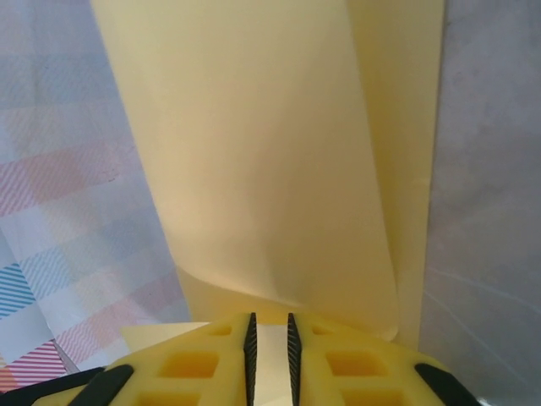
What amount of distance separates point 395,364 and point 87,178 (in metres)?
0.178

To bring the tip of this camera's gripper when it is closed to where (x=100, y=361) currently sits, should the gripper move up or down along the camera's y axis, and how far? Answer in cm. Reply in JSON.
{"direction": "down", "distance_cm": 14.7}

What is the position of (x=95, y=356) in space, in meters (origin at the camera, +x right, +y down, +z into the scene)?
(-0.206, 0.183, 0.395)

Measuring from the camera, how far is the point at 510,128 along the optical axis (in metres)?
0.051

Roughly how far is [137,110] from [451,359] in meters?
0.121

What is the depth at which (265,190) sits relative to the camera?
95 millimetres

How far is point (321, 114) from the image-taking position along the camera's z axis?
0.074 meters

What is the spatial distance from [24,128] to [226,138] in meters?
0.209

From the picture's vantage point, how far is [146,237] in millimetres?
157

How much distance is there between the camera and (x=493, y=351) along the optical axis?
0.214 feet

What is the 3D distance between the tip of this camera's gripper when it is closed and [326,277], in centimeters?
2.1

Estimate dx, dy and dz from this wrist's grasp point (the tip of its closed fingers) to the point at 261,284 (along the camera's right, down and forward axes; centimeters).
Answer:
(-0.3, -0.8, 1.8)

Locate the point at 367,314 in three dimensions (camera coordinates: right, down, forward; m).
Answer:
(0.026, 0.028, 0.085)

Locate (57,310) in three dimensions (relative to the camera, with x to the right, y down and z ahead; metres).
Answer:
(-0.295, 0.150, 0.463)

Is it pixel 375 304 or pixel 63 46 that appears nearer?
pixel 375 304

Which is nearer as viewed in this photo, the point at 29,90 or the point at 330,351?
the point at 330,351

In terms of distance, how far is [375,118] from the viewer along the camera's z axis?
64 mm

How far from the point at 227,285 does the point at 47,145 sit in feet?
0.541

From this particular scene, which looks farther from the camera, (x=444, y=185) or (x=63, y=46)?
(x=63, y=46)

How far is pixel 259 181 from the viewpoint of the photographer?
9.5 centimetres

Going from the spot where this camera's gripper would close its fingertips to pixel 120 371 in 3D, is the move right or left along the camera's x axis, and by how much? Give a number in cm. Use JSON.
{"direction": "left", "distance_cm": 2.8}

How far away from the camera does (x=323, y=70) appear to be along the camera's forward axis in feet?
0.230

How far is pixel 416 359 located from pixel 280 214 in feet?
0.158

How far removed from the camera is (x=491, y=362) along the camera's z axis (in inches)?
2.61

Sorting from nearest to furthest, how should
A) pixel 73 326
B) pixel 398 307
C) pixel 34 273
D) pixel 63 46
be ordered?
pixel 398 307
pixel 63 46
pixel 73 326
pixel 34 273

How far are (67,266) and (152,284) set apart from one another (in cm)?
18.1

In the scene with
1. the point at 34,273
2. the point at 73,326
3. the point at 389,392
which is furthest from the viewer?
the point at 34,273
